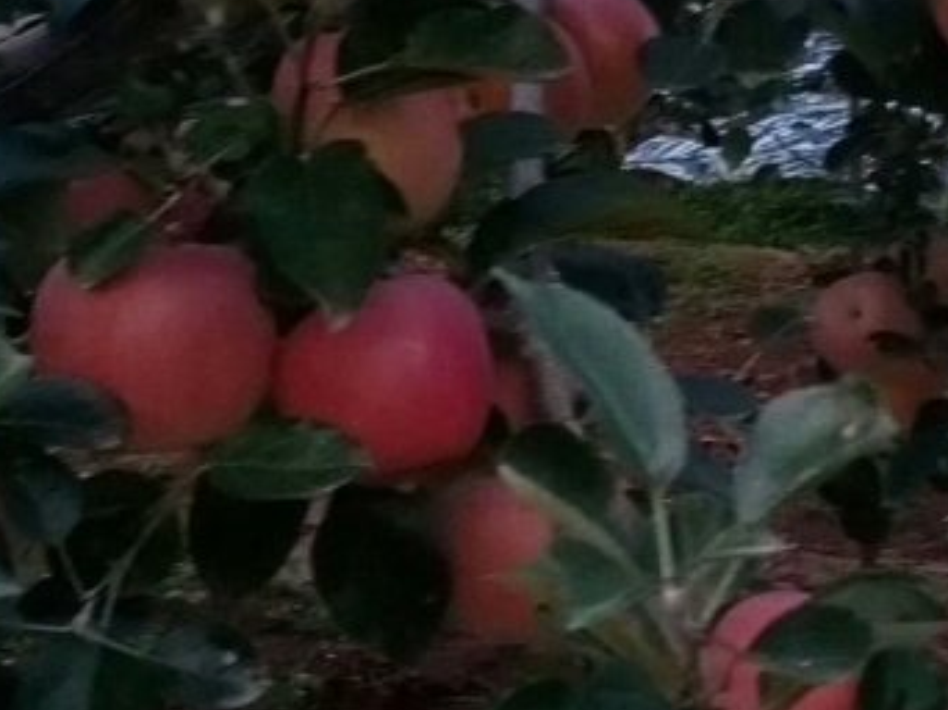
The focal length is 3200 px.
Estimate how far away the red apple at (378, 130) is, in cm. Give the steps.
Endpoints: (283, 59), (457, 188)
Real span ≈ 7.2 cm
Span in the image = sqrt((457 - 283)^2 + (188 - 59)^2) = 217 px
Depth = focal length * real span / span in the image = 3200 * 7.2 / 217 = 106.2 cm
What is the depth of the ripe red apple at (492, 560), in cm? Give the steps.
Endpoints: (498, 470), (498, 650)
Real span ≈ 6.2 cm
Span in the image = 650 - 470 = 180 px
Depth = focal length * real span / span in the image = 3200 * 6.2 / 180 = 110.2 cm
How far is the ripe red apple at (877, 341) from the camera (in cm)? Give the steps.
Endpoints: (829, 282), (919, 417)
Real span ≈ 10.3 cm
Span in the image = sqrt((919 - 829)^2 + (417 - 282)^2) = 162 px
Depth = focal length * real span / span in the image = 3200 * 10.3 / 162 = 203.5 cm
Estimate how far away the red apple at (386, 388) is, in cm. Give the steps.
Endpoints: (275, 376), (498, 376)
Real span ≈ 7.2 cm
Span in the image = 498 - 275 = 223 px
Depth = focal length * real span / span in the image = 3200 * 7.2 / 223 = 103.3 cm
